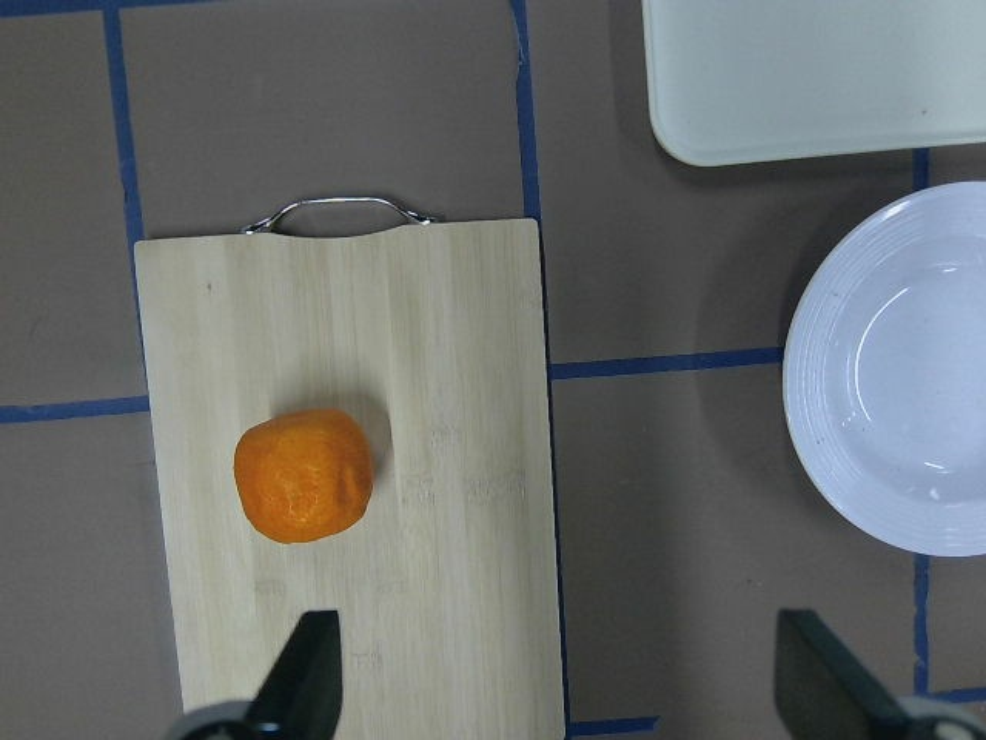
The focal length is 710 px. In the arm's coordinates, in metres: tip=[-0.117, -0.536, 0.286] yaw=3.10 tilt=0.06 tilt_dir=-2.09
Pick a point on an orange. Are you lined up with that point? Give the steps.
Orange: at (302, 466)
Spot straight below the gripper: (508, 436)
Offset right in the picture ~ -0.111 m
Offset up in the picture ~ -0.003 m
Picture right, in the arm's axes = (cos(yaw), sin(yaw)) = (cos(3.10), sin(3.10)) = (-0.999, 0.042)
Picture up, in the arm's axes = (-sin(yaw), cos(yaw)) = (-0.042, -0.999)
Move = offset right * picture right + offset up * picture up = -0.111 * (-0.999, 0.042) + (-0.003) * (-0.042, -0.999) = (0.111, -0.002) m
Goal = tip + move = (-0.117, -0.536) + (0.111, -0.002) = (-0.006, -0.538) m
Distance to move = sqrt(0.111**2 + (-0.002)**2) = 0.111 m
Lined up (within 0.02 m)? 0.111 >= 0.02, so no
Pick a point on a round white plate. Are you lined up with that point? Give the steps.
Round white plate: at (885, 353)
Spot straight below the gripper: (508, 436)
Offset right in the picture ~ 0.234 m
Offset up in the picture ~ 0.047 m
Picture right, in the arm's axes = (cos(yaw), sin(yaw)) = (cos(3.10), sin(3.10)) = (-0.999, 0.042)
Picture up, in the arm's axes = (-sin(yaw), cos(yaw)) = (-0.042, -0.999)
Move = offset right * picture right + offset up * picture up = 0.234 * (-0.999, 0.042) + 0.047 * (-0.042, -0.999) = (-0.236, -0.037) m
Goal = tip + move = (-0.117, -0.536) + (-0.236, -0.037) = (-0.353, -0.573) m
Distance to move = sqrt((-0.236)**2 + (-0.037)**2) = 0.239 m
Lined up (within 0.02 m)? 0.239 >= 0.02, so no
